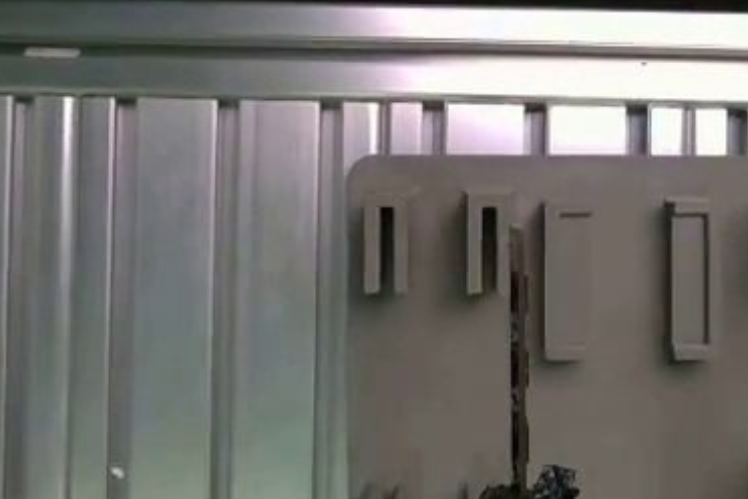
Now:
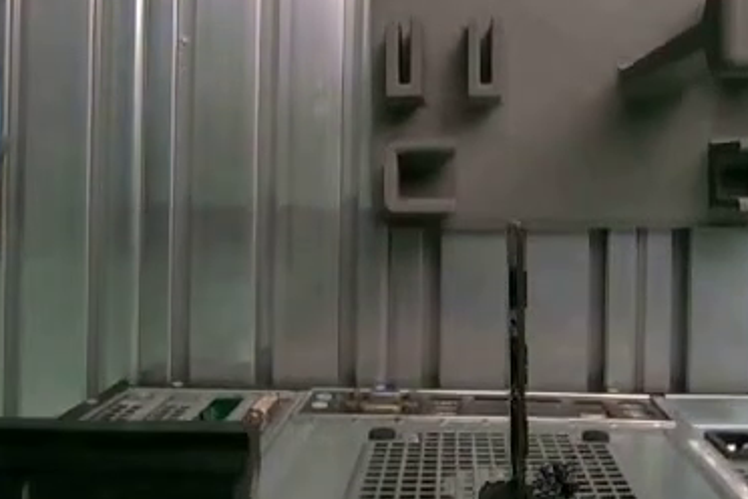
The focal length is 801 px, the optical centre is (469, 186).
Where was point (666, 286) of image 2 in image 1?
out of view
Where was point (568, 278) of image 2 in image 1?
out of view
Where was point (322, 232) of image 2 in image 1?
out of view
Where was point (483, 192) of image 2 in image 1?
out of view
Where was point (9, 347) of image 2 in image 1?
out of view
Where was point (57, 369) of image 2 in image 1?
out of view
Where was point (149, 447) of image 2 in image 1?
out of view
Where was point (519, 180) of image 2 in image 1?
out of view
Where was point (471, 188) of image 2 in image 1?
out of view
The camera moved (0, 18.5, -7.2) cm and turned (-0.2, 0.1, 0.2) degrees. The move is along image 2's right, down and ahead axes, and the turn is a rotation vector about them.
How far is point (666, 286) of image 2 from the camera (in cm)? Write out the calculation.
In image 1: out of view, so can't triangulate
Depth by eye: about 38.1 cm
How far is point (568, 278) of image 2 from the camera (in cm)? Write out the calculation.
In image 1: out of view, so can't triangulate
Depth by eye: about 38.0 cm
